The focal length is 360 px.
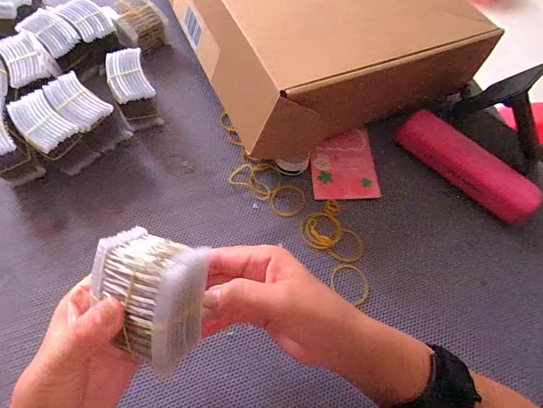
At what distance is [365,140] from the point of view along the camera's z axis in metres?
0.405

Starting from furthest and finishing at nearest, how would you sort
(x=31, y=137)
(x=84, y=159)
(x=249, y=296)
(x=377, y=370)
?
1. (x=84, y=159)
2. (x=31, y=137)
3. (x=377, y=370)
4. (x=249, y=296)

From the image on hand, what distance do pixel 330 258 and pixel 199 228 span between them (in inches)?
5.16

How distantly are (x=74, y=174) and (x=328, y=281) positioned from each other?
0.276 metres

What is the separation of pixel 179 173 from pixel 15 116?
0.518ft

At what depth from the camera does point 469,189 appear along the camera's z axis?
0.356 m

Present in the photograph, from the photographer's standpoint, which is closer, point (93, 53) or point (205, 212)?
point (205, 212)

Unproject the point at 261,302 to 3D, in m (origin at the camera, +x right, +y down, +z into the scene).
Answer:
(-0.006, 0.059, 0.217)

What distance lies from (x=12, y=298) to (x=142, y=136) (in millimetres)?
195

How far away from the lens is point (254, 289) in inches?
8.62

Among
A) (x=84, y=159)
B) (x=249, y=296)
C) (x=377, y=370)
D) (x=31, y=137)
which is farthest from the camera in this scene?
(x=84, y=159)

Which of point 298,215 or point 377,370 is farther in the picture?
point 298,215

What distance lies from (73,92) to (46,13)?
0.404 feet

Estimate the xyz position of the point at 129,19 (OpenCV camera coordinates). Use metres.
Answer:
(-0.166, -0.216, 0.416)

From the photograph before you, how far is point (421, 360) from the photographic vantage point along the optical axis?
24.4 cm

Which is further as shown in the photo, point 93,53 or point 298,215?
point 93,53

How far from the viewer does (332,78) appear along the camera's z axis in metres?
0.314

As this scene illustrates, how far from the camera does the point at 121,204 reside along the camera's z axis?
36.1 cm

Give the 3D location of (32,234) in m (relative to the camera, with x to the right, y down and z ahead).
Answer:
(-0.229, 0.029, 0.338)

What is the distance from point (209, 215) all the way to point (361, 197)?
15.8 cm

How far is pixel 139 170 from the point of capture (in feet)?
1.230

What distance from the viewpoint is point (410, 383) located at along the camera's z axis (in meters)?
0.243

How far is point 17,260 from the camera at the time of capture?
1.075 ft
